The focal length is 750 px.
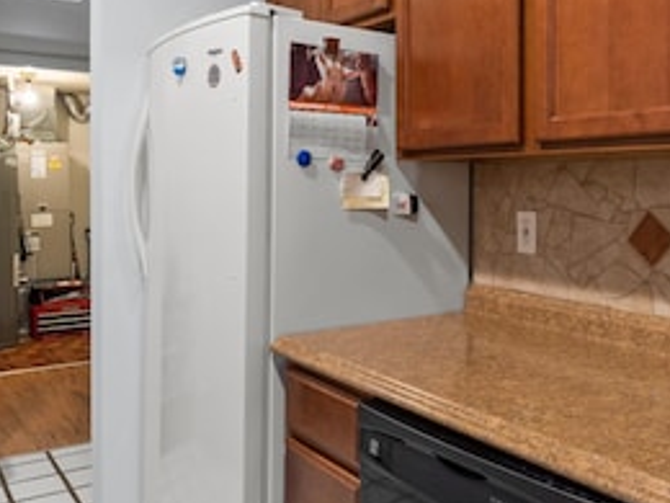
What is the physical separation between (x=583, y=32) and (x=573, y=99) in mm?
138

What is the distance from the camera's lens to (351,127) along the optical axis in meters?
1.93

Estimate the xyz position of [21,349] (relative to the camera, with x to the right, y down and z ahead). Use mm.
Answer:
(-2201, 662, 5948)

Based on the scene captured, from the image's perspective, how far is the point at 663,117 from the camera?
1.29m

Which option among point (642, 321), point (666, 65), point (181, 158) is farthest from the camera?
point (181, 158)

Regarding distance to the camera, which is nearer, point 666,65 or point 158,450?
point 666,65

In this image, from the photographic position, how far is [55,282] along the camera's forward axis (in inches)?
249

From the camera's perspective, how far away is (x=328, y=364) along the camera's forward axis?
1.65 metres

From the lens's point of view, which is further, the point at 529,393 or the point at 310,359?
the point at 310,359

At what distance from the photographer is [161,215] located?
7.24 ft

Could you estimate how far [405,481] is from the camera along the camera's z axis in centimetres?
142

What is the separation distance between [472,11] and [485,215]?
2.20 ft

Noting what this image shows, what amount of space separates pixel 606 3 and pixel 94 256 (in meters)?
1.81

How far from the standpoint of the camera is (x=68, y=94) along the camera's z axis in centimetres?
627

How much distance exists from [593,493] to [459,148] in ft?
3.05

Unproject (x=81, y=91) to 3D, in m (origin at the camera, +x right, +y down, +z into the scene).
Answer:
(-2.00, -1.32, 6.31)

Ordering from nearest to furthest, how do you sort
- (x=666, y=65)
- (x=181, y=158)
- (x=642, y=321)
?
(x=666, y=65) < (x=642, y=321) < (x=181, y=158)

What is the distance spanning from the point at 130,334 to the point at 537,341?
1.37 meters

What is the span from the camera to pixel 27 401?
4684mm

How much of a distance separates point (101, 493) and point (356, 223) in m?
1.28

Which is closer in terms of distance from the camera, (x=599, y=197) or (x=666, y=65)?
(x=666, y=65)

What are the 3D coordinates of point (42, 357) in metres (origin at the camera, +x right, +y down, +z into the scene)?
(-1.98, 0.69, 5.72)

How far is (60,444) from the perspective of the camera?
3917mm
